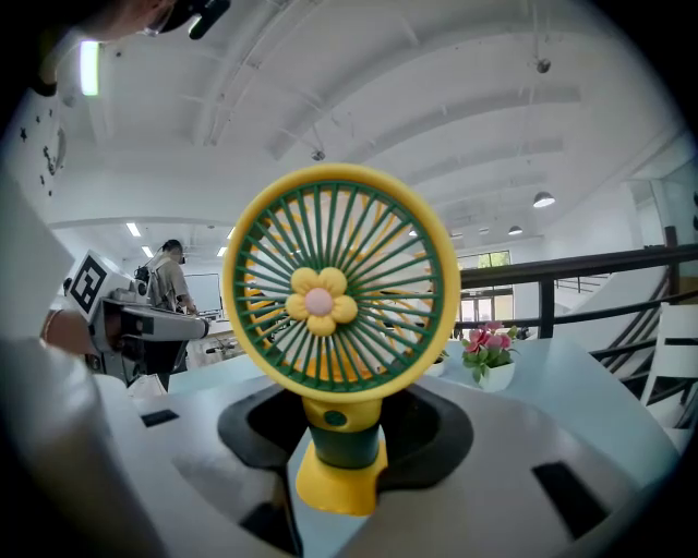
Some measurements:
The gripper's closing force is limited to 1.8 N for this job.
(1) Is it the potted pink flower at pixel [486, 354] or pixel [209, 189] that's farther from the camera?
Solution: Pixel [209, 189].
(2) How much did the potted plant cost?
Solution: The photo can't show what the plant cost.
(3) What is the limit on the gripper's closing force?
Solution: The closing force is limited to 1.8 N.
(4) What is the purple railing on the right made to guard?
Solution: The railing is black, not purple.
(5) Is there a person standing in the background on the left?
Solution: Yes, a person is standing in the background on the left.
